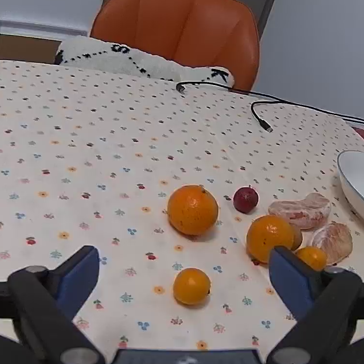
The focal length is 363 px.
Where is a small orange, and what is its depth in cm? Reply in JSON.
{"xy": [191, 285], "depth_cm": 23.1}
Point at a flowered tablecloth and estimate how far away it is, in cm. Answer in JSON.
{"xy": [33, 152], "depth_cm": 32.9}
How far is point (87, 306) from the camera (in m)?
0.210
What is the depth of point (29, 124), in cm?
37.0
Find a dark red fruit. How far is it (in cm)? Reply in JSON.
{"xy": [245, 200], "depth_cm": 34.6}
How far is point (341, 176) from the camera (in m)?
0.408
